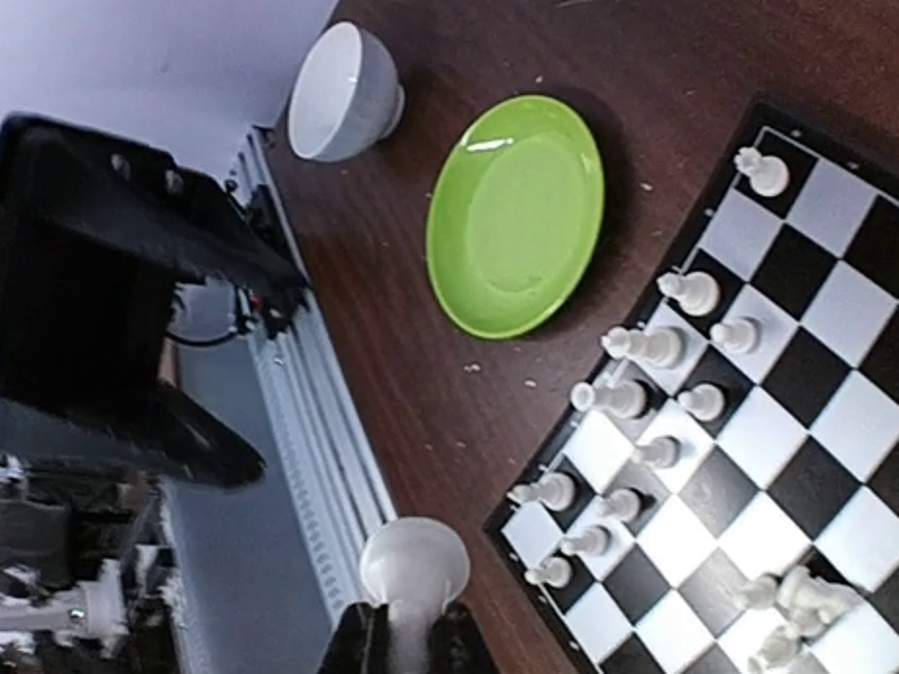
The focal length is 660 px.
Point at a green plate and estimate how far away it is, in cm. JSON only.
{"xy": [517, 204], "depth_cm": 40.4}
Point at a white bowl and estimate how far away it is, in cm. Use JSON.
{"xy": [348, 125], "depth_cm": 50.0}
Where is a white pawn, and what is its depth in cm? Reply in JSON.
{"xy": [767, 173], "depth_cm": 25.3}
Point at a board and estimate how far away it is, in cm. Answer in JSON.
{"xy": [853, 461], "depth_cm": 20.6}
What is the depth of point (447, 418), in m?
0.44
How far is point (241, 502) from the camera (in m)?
0.68
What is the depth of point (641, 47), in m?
0.35
